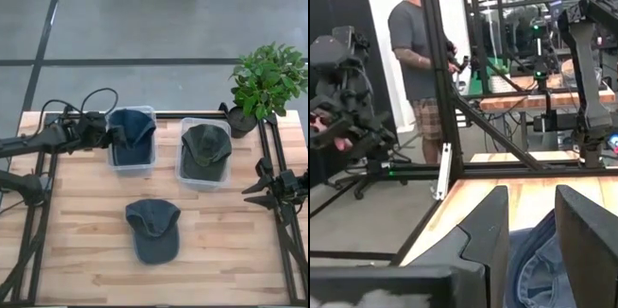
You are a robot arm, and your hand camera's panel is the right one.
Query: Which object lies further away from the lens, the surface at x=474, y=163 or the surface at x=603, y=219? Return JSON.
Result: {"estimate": "surface at x=474, y=163"}
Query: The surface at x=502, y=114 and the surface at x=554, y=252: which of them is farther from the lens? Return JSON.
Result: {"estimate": "surface at x=502, y=114"}
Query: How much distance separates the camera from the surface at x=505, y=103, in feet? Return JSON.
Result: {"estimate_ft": 6.2}
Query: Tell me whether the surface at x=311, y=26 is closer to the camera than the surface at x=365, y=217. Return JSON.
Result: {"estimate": false}
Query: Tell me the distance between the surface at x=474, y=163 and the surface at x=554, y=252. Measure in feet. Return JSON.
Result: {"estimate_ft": 1.7}
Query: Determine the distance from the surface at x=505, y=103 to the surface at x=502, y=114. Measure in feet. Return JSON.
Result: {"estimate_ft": 0.3}
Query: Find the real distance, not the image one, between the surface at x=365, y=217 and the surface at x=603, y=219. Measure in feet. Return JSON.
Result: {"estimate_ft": 8.6}
